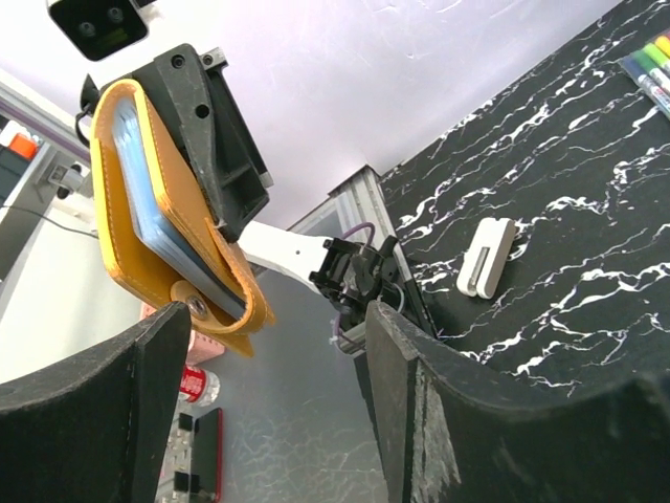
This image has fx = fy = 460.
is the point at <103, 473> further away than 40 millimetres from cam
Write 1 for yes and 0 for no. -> 1
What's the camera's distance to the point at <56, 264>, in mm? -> 2429 millimetres.
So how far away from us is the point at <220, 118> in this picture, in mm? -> 260 millimetres.
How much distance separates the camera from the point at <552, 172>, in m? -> 0.602 metres.
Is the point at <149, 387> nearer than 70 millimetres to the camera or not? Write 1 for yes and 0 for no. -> 0
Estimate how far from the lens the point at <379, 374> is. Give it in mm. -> 122 millimetres.
